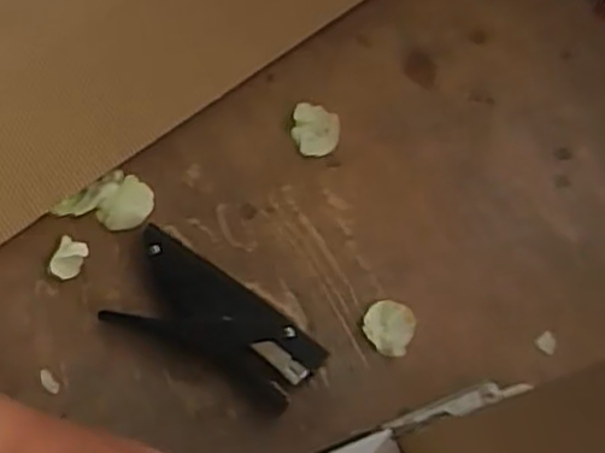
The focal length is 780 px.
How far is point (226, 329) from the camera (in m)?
0.53
